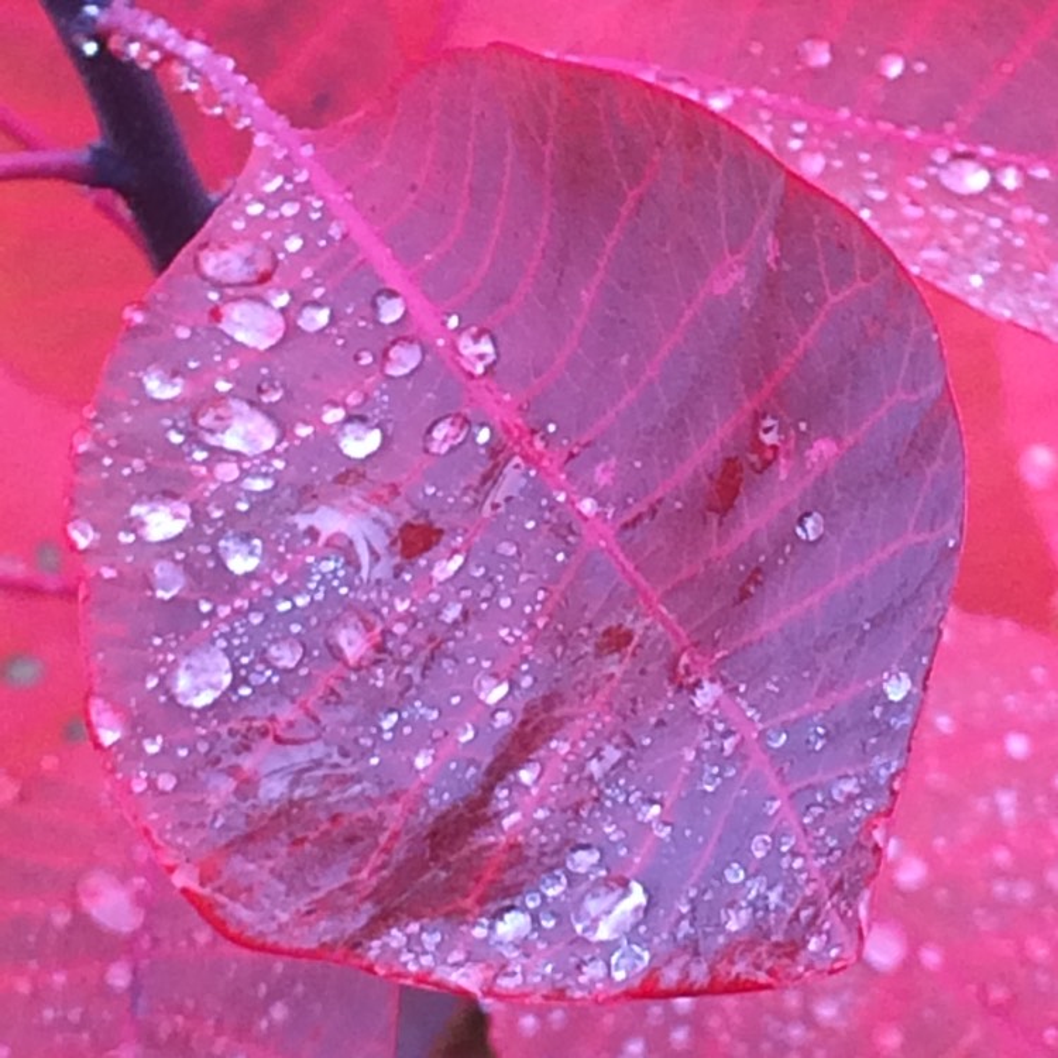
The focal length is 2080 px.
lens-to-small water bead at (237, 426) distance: 11.7 cm.
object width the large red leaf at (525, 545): 4.9 cm.
